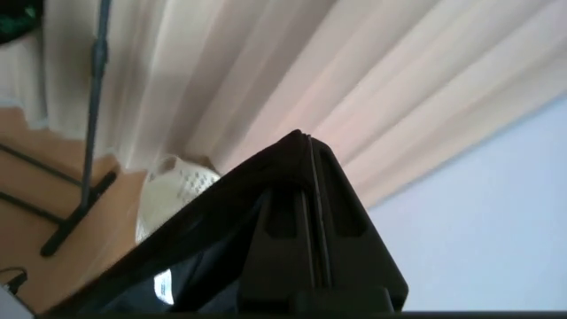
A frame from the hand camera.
Q1. How far apart, point to point, are pixel (467,47) and pixel (80,83)? (Unit: centimetres)
A1. 128.8 cm

Q2. So how far away from us is pixel (80,83) in this picture? (Unit: centimetres)
A2. 109.9 cm

Q3. which is nearer, pixel (33,83) or pixel (329,48)
A3. pixel (329,48)

Q4. How far apart are pixel (122,106) and pixel (329,48) in real space, point to point? (Unit: centimetres)
A4. 86.3 cm

Q5. Find the distance between pixel (288,19) and the camera. (Unit: centimetres)
A5. 76.7 cm

